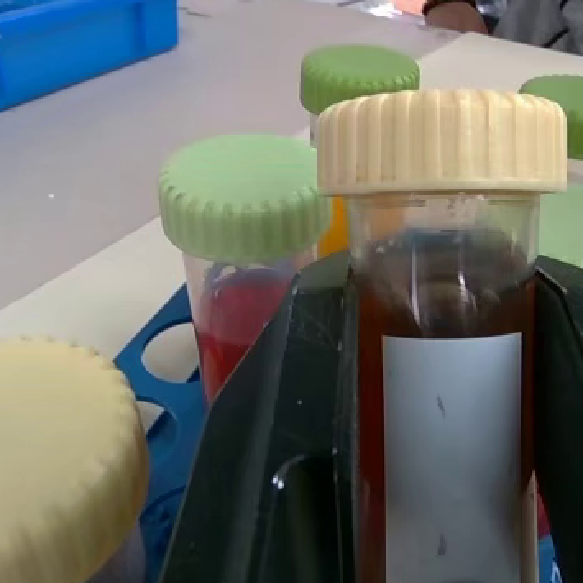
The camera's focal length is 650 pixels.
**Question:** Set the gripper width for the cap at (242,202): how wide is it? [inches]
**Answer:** Approximately 1.2 inches

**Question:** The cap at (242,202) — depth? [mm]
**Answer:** Approximately 121 millimeters

